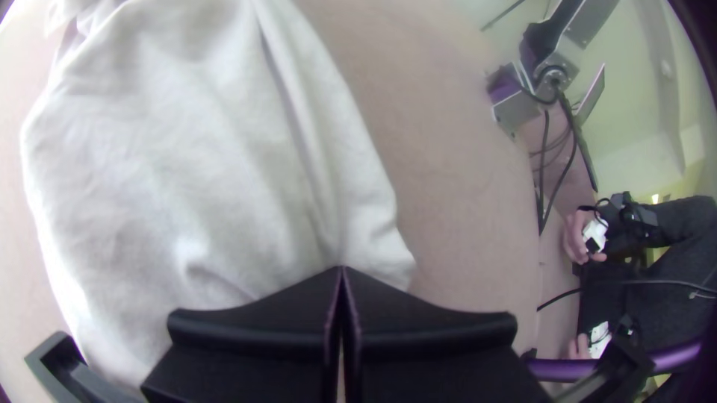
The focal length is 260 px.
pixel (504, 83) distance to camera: 10.1 inches
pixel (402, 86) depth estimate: 7.5 inches
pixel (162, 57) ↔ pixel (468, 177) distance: 9.7 inches
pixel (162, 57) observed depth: 4.2 inches
